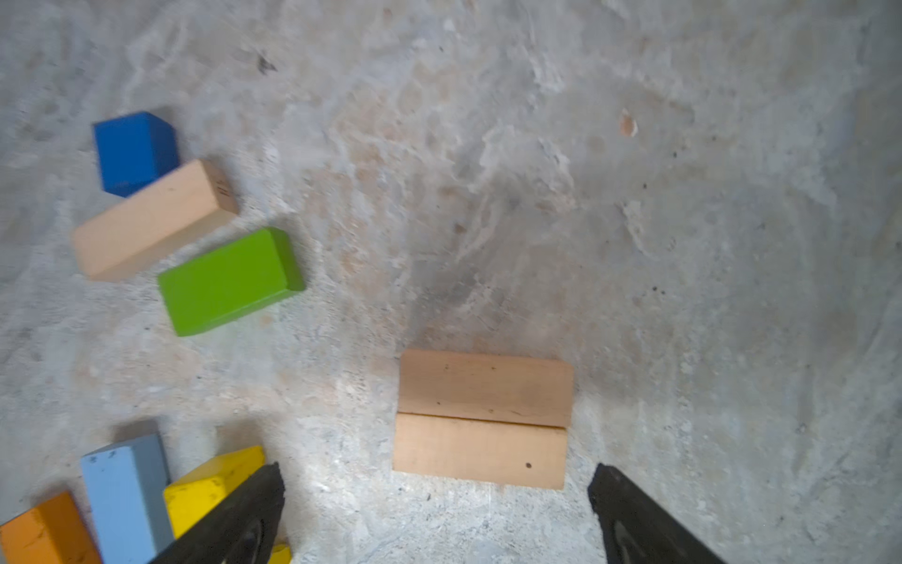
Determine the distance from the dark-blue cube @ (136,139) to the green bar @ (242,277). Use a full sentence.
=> From the dark-blue cube @ (136,139) to the green bar @ (242,277) it is 0.080 m.
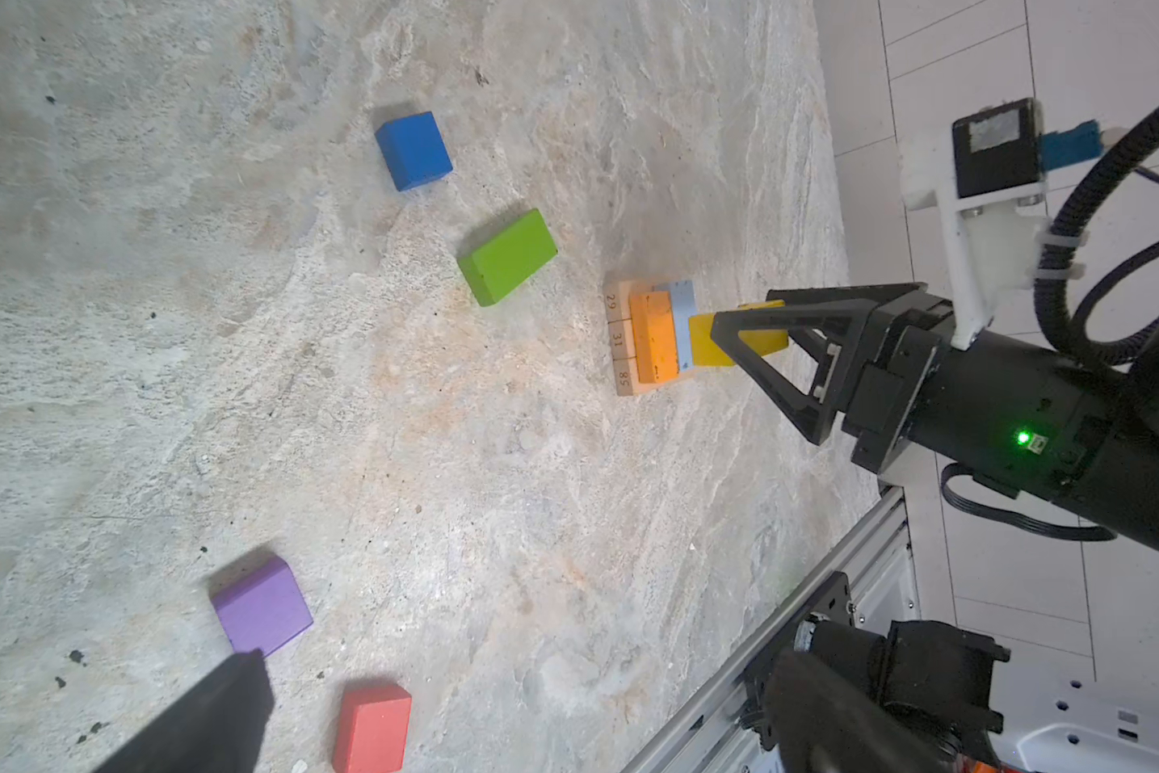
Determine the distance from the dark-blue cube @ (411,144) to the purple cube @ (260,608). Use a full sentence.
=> From the dark-blue cube @ (411,144) to the purple cube @ (260,608) it is 0.213 m.
